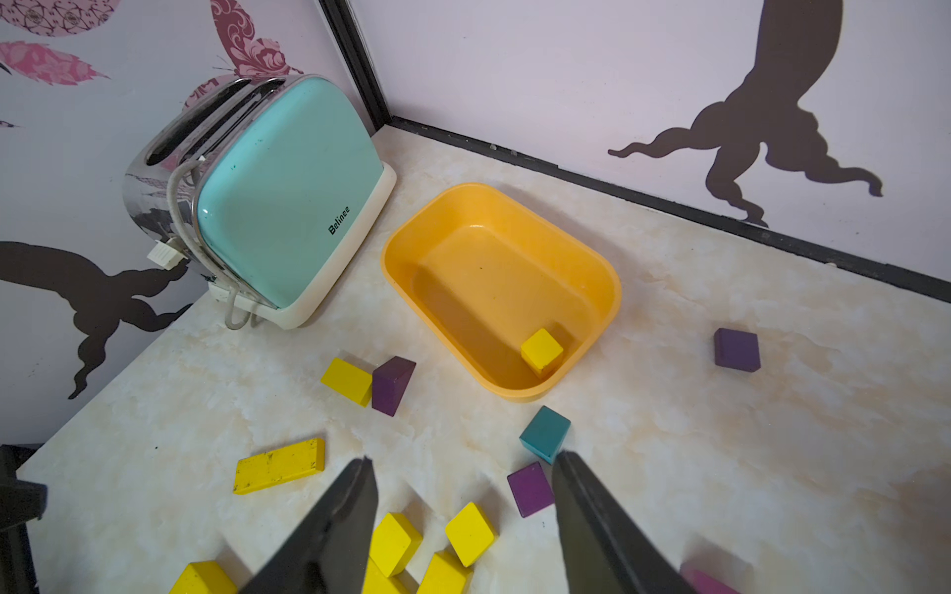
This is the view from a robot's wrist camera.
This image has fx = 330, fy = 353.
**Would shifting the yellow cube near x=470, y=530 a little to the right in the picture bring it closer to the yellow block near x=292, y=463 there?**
no

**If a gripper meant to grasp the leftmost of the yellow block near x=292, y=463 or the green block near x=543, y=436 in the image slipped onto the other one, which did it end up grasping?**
the green block

